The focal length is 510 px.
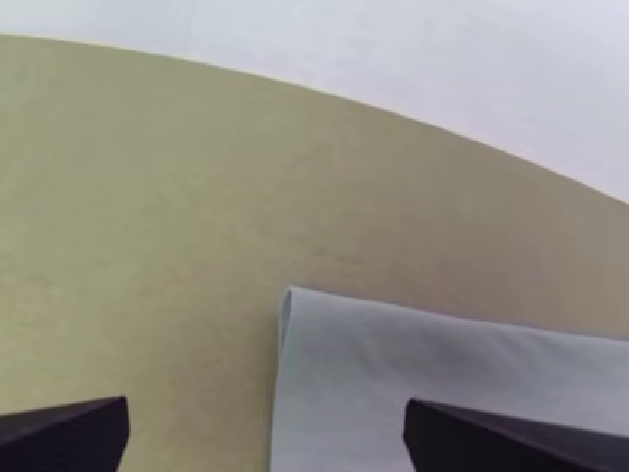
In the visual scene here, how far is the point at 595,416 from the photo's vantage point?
0.808 ft

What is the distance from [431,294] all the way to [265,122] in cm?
14.5

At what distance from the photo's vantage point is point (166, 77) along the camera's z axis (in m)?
0.32

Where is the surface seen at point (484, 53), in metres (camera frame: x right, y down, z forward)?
(0.125, -0.134, 0.340)

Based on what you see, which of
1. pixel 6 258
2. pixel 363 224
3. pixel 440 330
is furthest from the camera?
pixel 363 224

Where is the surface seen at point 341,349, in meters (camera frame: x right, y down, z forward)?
(0.013, 0.051, 0.226)

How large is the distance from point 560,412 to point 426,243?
0.402 ft

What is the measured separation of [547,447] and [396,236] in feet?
0.73

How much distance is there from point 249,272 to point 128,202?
2.80 inches

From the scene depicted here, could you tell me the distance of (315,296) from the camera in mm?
240

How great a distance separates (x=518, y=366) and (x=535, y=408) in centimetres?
2.5

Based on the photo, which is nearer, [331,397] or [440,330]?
[331,397]

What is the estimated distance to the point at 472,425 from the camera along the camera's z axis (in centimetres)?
8.2

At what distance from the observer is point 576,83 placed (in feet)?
1.15

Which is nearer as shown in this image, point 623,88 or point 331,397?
point 331,397

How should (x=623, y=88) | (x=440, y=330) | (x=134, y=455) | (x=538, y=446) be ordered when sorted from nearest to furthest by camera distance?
(x=538, y=446) < (x=134, y=455) < (x=440, y=330) < (x=623, y=88)

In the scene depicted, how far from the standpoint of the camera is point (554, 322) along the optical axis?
28.2cm

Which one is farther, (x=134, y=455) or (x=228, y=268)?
(x=228, y=268)

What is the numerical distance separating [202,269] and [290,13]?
19.3 cm

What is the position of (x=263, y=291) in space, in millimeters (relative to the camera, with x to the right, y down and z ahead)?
(-23, 26, 233)

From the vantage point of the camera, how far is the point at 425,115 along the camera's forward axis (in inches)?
15.07

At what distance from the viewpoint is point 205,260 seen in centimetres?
23.4

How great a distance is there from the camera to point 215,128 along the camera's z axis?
0.30 meters
